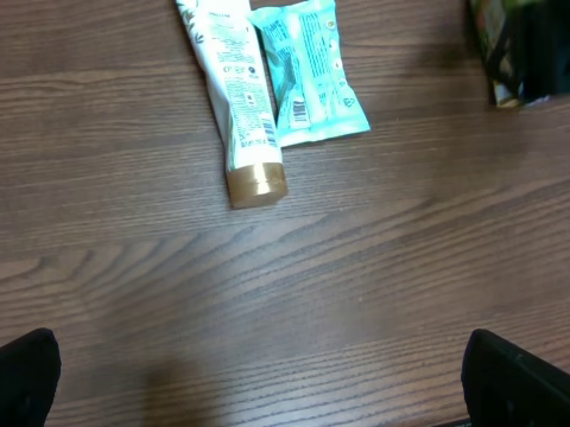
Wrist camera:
What's the depth of the spot at (18,292) in this frame? Answer: 0.305 metres
In three-dimensional space, how far apart are the spot at (18,292) and the spot at (556,84)? Answer: 0.430 metres
Tell me how much more distant the spot at (553,304) is than the spot at (242,201). Answer: 0.080 metres
Verify: the spot at (48,169) has smaller depth from the camera than the spot at (435,316). Answer: yes
the camera and the spot at (56,322) less than 0.2 metres apart? Answer: no
